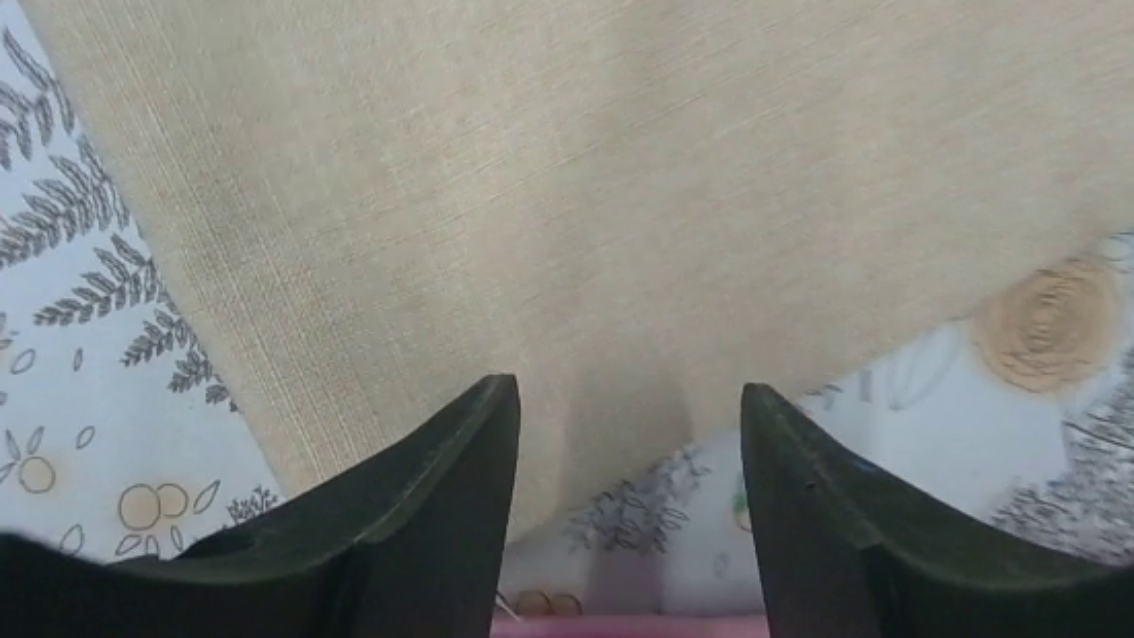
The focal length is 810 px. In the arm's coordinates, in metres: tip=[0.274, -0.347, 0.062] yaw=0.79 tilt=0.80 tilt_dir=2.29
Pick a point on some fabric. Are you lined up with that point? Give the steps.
Fabric: pixel (643, 108)
Where the gripper would land if it went straight down: (614, 362)
Offset right in the image ≈ 0.006 m
Offset up in the image ≈ 0.059 m
Image right, in the arm's axes = (cos(yaw), sin(yaw)) = (cos(0.79), sin(0.79)) = (0.704, 0.710)
Image up, in the arm's axes = (-sin(yaw), cos(yaw)) = (-0.710, 0.704)
Move = offset right · image right + offset up · image up = 0.006 · (0.704, 0.710) + 0.059 · (-0.710, 0.704) = (-0.038, 0.046) m
Goal = tip + move = (0.274, -0.347) + (-0.038, 0.046) = (0.236, -0.301) m
Length of the move = √((-0.038)² + 0.046²) = 0.060 m
Lined up (within 0.02 m)? 0.060 ≥ 0.02, so no
